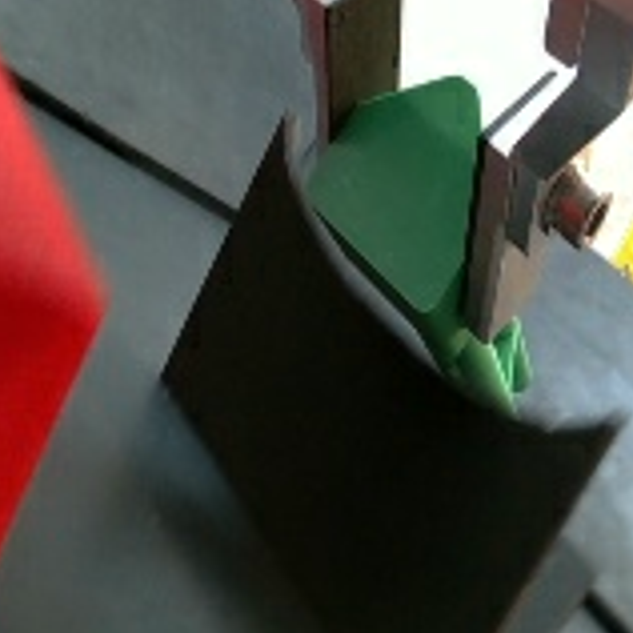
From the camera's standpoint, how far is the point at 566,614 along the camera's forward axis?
8.11 inches

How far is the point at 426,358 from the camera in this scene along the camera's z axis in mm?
155

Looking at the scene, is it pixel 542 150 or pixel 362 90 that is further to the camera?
pixel 362 90

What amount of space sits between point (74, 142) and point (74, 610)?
0.286 metres

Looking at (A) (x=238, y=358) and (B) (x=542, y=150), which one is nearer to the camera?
(B) (x=542, y=150)

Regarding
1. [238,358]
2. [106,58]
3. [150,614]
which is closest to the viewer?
[150,614]

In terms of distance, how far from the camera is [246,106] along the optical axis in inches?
19.63

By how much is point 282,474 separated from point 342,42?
3.44 inches

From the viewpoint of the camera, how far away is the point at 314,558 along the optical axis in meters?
0.164

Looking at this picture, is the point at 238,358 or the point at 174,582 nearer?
the point at 174,582

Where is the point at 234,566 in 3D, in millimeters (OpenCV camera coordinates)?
(-20, 46, 154)

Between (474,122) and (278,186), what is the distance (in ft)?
0.245

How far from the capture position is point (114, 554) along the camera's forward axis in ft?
0.430

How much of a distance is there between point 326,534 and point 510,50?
58.4cm

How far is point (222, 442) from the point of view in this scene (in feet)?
0.617

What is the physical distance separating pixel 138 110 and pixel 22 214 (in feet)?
1.163

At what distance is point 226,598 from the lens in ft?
0.467

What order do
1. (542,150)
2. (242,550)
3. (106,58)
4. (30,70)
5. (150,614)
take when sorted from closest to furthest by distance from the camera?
(542,150)
(150,614)
(242,550)
(30,70)
(106,58)

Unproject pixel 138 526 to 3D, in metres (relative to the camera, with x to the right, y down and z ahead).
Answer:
(-0.039, 0.035, 0.143)

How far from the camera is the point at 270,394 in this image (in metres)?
0.181

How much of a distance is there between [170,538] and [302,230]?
0.243ft

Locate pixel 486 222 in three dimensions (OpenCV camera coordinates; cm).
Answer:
(3.1, -1.3, 11.1)

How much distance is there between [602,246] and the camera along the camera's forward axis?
0.564 m
